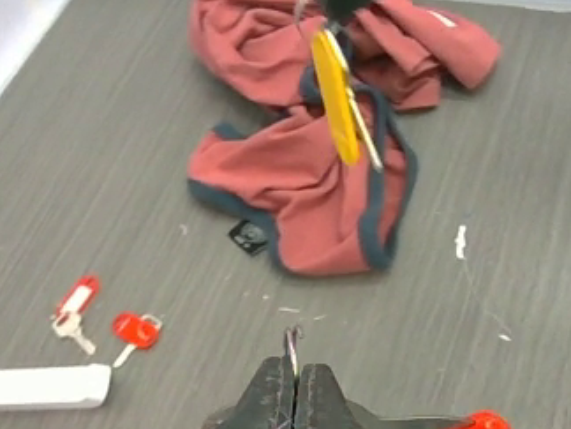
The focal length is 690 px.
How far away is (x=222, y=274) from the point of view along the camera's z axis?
59.6cm

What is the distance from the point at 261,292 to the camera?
0.576m

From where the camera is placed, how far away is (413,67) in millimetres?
615

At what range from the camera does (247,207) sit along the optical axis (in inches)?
24.14

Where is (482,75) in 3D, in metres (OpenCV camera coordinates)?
(0.176, -0.124, 0.632)

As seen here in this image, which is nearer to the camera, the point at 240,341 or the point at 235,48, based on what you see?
the point at 240,341

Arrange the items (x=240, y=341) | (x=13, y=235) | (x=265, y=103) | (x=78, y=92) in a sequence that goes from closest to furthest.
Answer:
(x=240, y=341)
(x=265, y=103)
(x=13, y=235)
(x=78, y=92)

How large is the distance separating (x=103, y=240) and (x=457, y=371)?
1.132 ft

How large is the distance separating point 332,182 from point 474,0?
296 mm

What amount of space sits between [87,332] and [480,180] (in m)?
0.362

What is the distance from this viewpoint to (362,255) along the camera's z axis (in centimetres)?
53.9

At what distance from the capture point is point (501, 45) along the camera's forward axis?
0.676m

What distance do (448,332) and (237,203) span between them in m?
0.217

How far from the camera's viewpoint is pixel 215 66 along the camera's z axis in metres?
0.667

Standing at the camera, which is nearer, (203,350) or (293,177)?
(203,350)

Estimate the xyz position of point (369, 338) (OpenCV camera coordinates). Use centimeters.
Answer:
(6.5, 9.6, 53.0)

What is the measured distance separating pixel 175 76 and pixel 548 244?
0.424m

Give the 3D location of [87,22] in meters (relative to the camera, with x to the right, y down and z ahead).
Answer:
(-0.234, -0.225, 0.850)

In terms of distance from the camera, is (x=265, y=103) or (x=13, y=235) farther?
(x=13, y=235)

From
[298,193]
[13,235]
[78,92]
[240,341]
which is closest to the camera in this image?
[240,341]

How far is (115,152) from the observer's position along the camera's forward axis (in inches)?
28.02

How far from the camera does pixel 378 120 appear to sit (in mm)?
612

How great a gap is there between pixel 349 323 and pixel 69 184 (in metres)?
0.331
